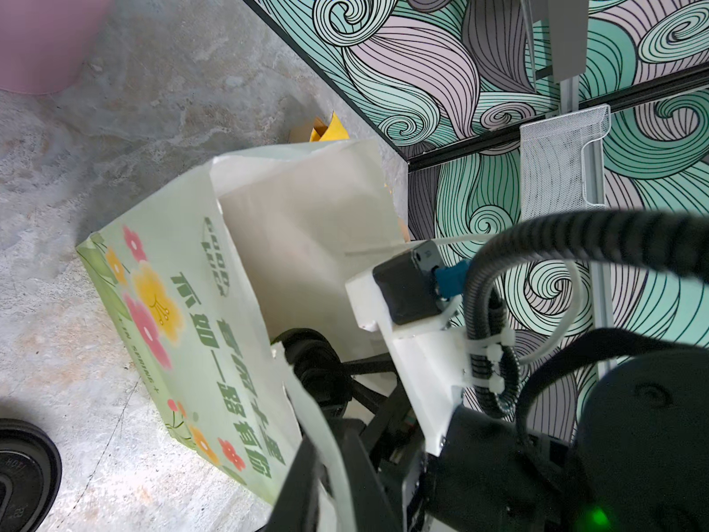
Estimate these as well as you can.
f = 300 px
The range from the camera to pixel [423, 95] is 700 mm.
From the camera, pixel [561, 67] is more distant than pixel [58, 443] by 199 mm.
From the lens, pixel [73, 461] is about 242 mm away.
